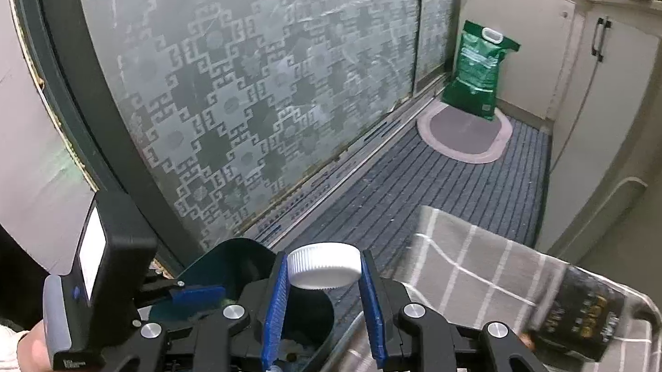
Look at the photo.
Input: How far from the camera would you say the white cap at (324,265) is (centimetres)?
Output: 10.1 centimetres
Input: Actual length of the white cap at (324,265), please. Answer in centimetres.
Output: 2.9 centimetres
